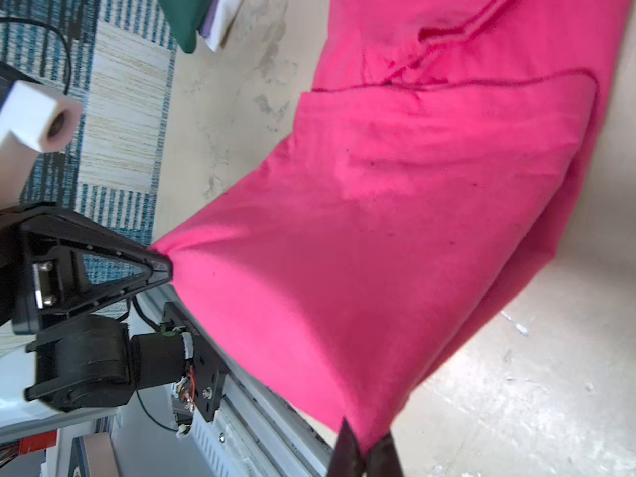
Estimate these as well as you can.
**Question:** Who's farther from the camera here, point <612, 418> or point <228, 135>? Answer in a sentence.
**Answer:** Of the pair point <612, 418> and point <228, 135>, the one farther out is point <228, 135>.

**Question:** Who's farther from the camera here, point <630, 183> or point <323, 443>? Answer in a sentence.
**Answer:** Of the pair point <630, 183> and point <323, 443>, the one farther out is point <323, 443>.

**Question:** Who's farther from the camera here, point <146, 424> or point <398, 40>? Answer in a sentence.
**Answer:** Of the pair point <146, 424> and point <398, 40>, the one farther out is point <146, 424>.

**Question:** I'd like the distance from the camera to point <590, 303>. Round it. Answer in a sentence.
**Answer:** The depth at point <590, 303> is 14 centimetres.

**Question:** How much is the distance from point <612, 418> to point <228, 135>? Round it. Answer in a sentence.
**Answer:** The distance separating point <612, 418> and point <228, 135> is roughly 43 centimetres.

